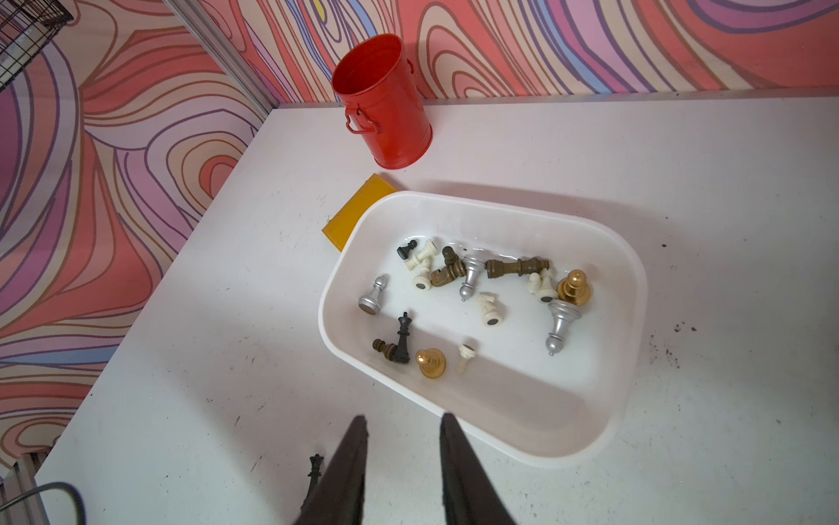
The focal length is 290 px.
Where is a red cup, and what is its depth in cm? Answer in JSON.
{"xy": [386, 115], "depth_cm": 36.1}
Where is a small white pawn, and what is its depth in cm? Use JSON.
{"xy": [485, 299], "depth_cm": 28.9}
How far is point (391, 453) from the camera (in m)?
0.269
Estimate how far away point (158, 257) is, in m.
0.576
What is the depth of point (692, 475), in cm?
19.5
